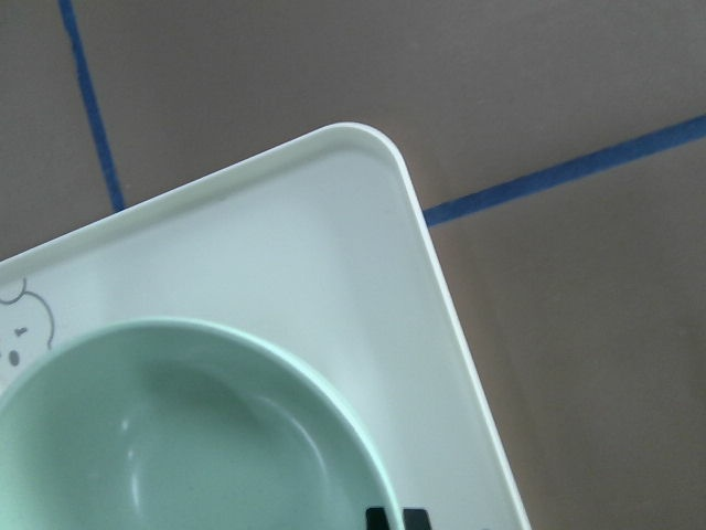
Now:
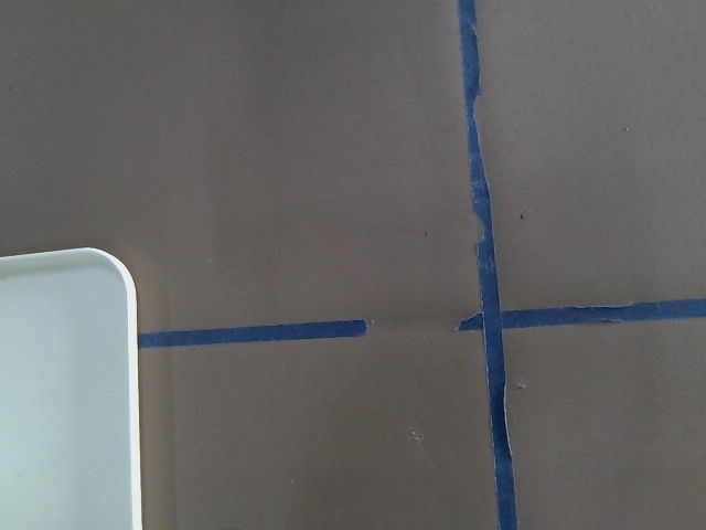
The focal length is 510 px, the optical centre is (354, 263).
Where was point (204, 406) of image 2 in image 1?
[527, 274]
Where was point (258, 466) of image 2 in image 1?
[622, 326]
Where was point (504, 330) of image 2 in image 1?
out of view
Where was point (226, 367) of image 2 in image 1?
[543, 220]
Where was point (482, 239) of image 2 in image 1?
out of view
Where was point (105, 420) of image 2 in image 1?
[400, 323]
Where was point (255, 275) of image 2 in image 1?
[551, 100]
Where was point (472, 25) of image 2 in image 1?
out of view
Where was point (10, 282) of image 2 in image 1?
[236, 201]
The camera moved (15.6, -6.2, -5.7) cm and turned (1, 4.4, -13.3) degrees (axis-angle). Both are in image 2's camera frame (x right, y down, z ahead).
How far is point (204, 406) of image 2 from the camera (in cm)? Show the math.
Same point in image 1: (527, 274)
Lens distortion: small
With the camera's turn undone = (527, 274) rotated by (-1, -4.4, 13.3) degrees = (477, 317)
Parallax in x = 477 - 204 = 273 px
Pixels from centre = 477 - 354 = 123 px
Depth = (focal length × move right - pixels from centre × move ahead) / parallax = (510 × 15.6 - 123 × (-5.7)) / 273 = (7956 - (-701.1)) / 273 = 8657.1 / 273 = 31.7 cm
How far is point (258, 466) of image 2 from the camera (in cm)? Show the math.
Same point in image 1: (622, 326)
Lens distortion: small
With the camera's turn undone = (622, 326) rotated by (-1, -4.4, 13.3) degrees = (553, 386)
Parallax in x = 553 - 258 = 295 px
Pixels from centre = 553 - 354 = 199 px
Depth = (focal length × move right - pixels from centre × move ahead) / parallax = (510 × 15.6 - 199 × (-5.7)) / 295 = (7956 - (-1134.3)) / 295 = 9090.3 / 295 = 30.8 cm
